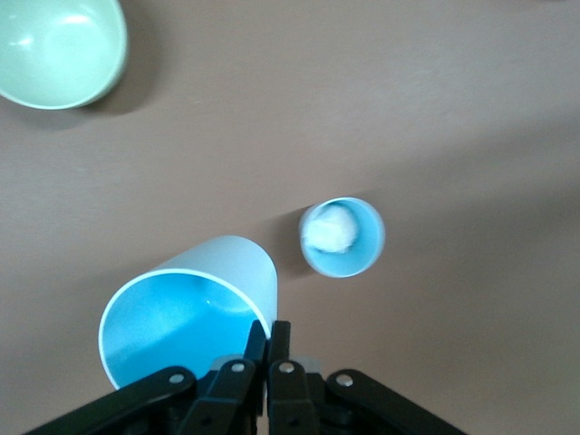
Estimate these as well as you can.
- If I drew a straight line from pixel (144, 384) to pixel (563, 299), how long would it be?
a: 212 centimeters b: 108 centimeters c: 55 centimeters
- c
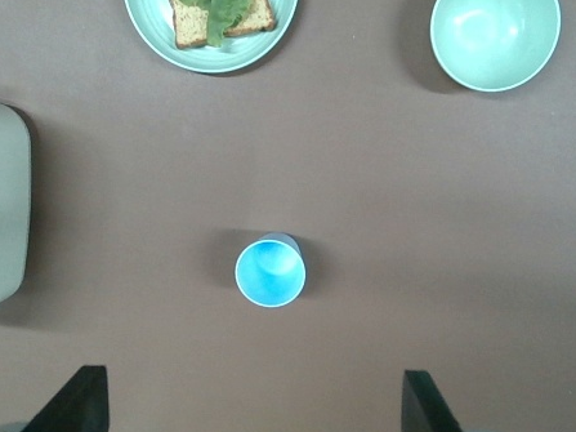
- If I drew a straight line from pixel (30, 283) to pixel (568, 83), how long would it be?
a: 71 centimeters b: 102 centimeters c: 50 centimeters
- a
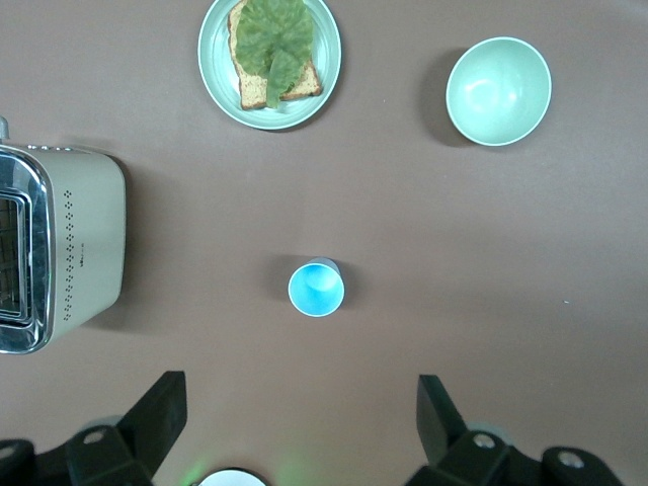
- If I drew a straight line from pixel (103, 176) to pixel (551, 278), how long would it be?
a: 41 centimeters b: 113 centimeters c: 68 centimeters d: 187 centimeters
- c
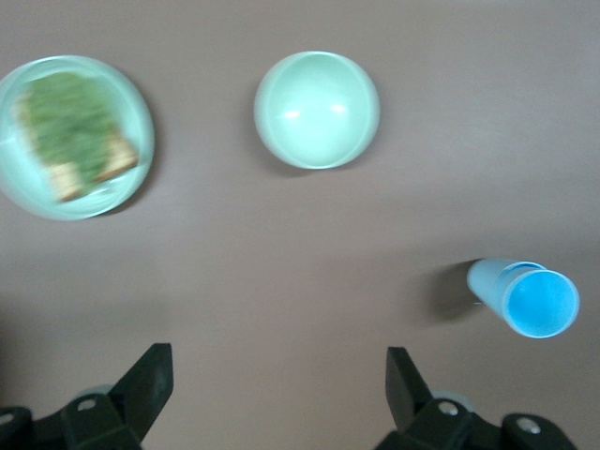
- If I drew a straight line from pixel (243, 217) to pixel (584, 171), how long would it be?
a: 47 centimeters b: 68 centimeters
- a
